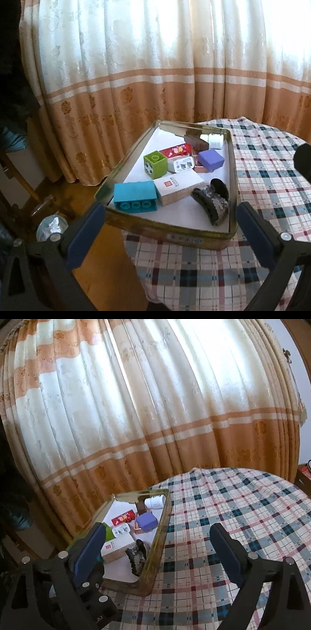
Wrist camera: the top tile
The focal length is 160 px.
1. What distance is the purple box at x=211, y=159 from the camera at in inches? Digits only.
11.4
2. What's the minimum gripper opening that fits around the purple box at x=211, y=159 in inches? Digits only.
1.8
3. How far away from the viewer does the green cube block at x=155, y=163 sit in inches? Digits only.
10.6
